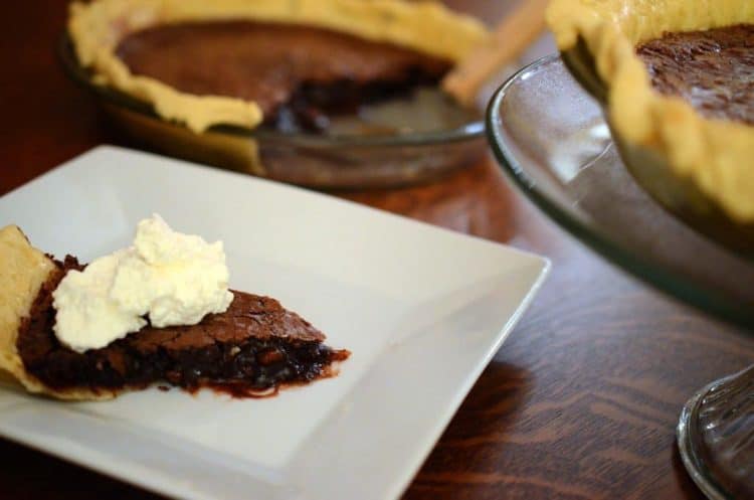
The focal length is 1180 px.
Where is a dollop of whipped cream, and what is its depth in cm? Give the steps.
Pixel: (141, 287)
Opposite edges: (56, 319), (223, 259)
Apparent span = √((223 - 56)² + (319 - 259)²) = 177 px
Physical span ≈ 6.7 cm
Depth = focal length × physical span / apparent span = 1180 × 6.7 / 177 = 44.7 cm
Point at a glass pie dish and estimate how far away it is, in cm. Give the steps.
Pixel: (313, 153)
Opposite edges: (68, 74), (482, 153)
Apparent span = √((482 - 68)² + (153 - 74)²) = 421 px
Physical span ≈ 21.0 cm
Depth = focal length × physical span / apparent span = 1180 × 21.0 / 421 = 58.9 cm
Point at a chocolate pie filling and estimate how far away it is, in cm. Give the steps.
Pixel: (278, 65)
Opposite edges: (116, 50), (435, 80)
Apparent span = √((435 - 116)² + (80 - 50)²) = 320 px
Physical span ≈ 19.7 cm
Depth = focal length × physical span / apparent span = 1180 × 19.7 / 320 = 72.6 cm
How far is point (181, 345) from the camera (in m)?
0.442
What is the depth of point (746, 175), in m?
0.367
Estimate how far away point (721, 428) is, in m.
0.445
